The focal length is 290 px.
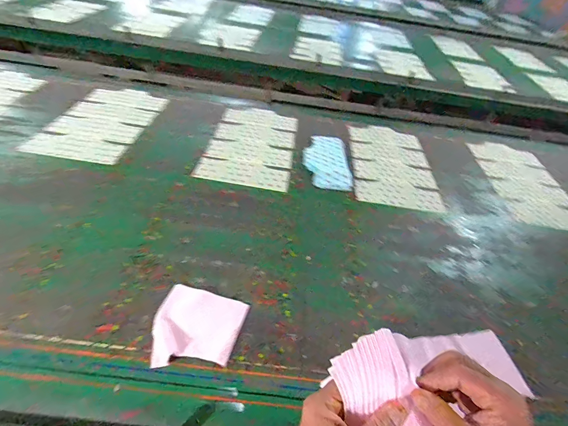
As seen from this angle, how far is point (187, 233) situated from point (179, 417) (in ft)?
1.288

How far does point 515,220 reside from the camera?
944 millimetres

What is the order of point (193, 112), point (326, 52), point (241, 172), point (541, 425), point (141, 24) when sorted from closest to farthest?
point (541, 425), point (241, 172), point (193, 112), point (141, 24), point (326, 52)

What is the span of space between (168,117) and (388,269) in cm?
96.5

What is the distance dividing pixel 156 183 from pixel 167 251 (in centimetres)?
28.1

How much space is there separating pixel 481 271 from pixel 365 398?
661 millimetres

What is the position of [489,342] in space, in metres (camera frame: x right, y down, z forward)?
(0.453, 0.287, 0.643)

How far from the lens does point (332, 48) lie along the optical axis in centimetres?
239.8

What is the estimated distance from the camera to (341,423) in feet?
0.945

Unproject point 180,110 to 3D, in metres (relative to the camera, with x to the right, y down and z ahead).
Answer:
(-0.415, -0.409, 1.167)

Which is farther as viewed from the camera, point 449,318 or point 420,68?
point 420,68

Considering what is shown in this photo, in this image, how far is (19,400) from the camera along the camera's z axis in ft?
1.543

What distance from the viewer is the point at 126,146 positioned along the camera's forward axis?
98.0 centimetres

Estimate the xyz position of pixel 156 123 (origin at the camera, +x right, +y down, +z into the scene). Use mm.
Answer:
(-483, -338, 1101)

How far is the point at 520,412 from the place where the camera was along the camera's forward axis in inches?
10.73

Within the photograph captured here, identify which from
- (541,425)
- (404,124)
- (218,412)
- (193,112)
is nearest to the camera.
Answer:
(218,412)

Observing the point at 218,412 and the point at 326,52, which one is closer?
the point at 218,412

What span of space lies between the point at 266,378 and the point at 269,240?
320 millimetres

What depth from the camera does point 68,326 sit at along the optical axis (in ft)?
1.916

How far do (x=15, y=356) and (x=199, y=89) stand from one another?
4.418 feet

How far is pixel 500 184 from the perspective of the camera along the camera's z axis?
107.9cm

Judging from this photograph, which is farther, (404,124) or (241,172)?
(404,124)

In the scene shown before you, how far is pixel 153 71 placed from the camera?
4.942ft
